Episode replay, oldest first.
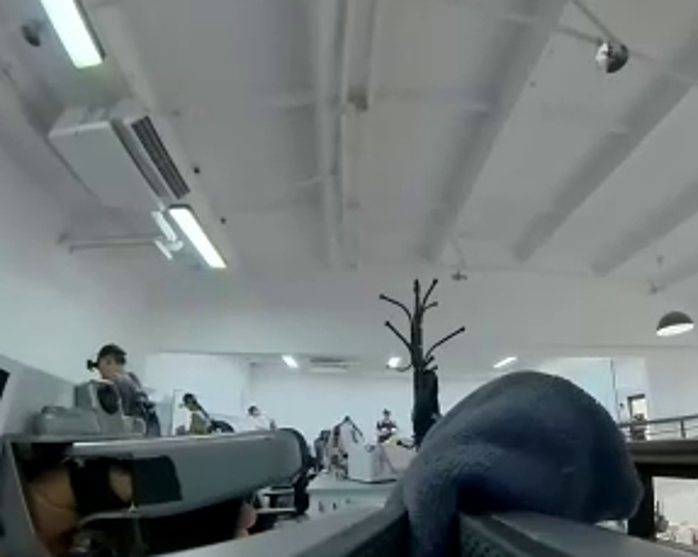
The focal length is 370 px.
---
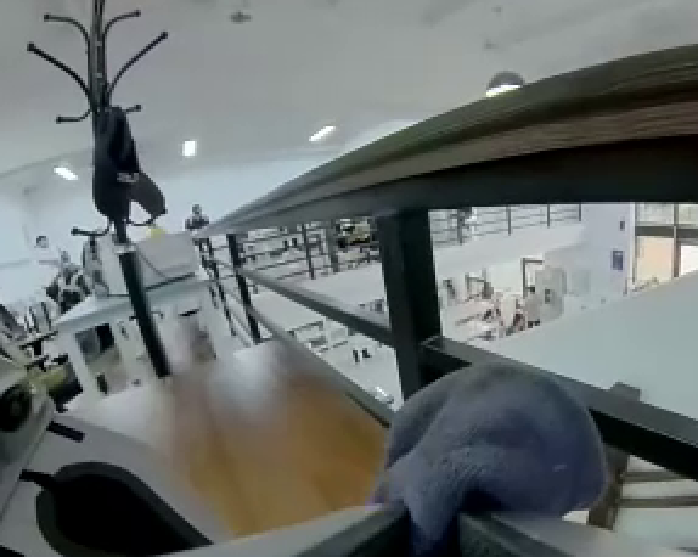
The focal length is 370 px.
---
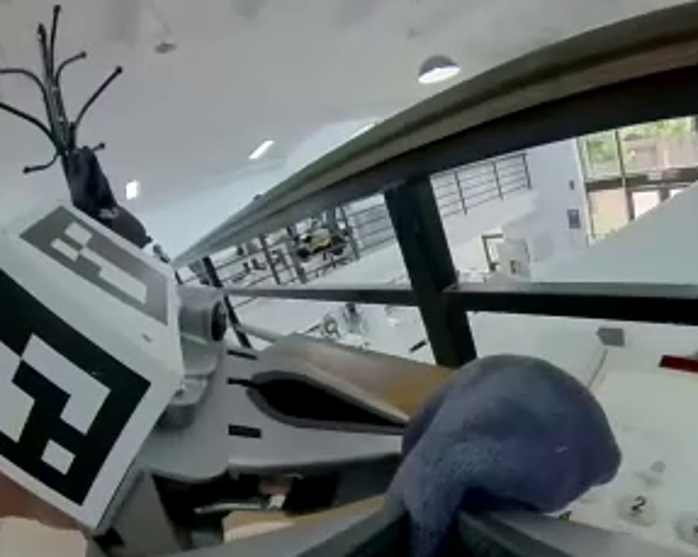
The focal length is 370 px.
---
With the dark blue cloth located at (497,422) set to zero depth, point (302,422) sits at 0.06 meters.
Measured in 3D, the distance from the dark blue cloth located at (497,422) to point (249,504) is 0.11 meters.
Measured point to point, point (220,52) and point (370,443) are 5.53 meters apart.
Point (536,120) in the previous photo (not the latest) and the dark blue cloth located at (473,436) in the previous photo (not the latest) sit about 0.18 meters from each other.
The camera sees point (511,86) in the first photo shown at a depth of 3.07 meters.
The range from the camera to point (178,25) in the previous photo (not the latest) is 4.06 meters.
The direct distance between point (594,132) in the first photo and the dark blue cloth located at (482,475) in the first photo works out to 4.61 meters.
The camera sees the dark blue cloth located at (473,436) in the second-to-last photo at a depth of 0.10 meters.
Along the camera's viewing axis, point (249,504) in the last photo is 0.13 meters out.
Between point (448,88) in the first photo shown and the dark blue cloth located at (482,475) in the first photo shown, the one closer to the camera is the dark blue cloth located at (482,475) in the first photo shown.
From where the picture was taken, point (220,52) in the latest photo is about 4.47 meters away.
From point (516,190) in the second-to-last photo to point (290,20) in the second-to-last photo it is 5.45 meters.
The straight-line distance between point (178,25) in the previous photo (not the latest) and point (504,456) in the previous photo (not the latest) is 5.51 meters.
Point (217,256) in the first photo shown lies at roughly 4.76 meters from the camera.
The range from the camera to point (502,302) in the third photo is 0.40 meters.
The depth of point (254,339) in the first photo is 5.94 meters.
